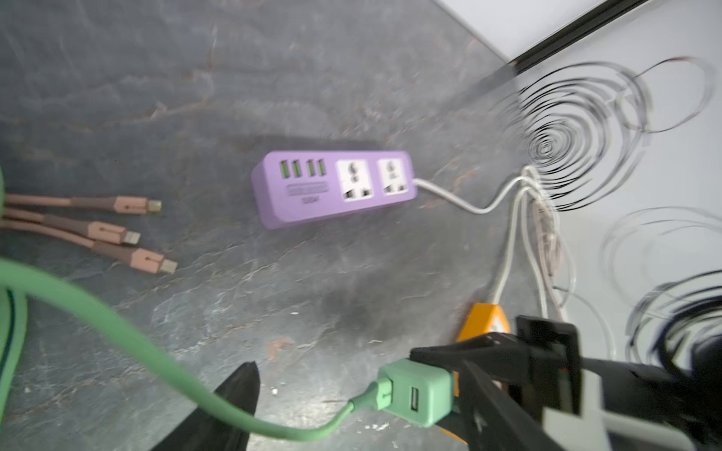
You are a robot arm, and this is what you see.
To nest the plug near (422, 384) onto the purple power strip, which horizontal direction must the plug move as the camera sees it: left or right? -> left
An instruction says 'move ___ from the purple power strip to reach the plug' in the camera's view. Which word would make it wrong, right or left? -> left
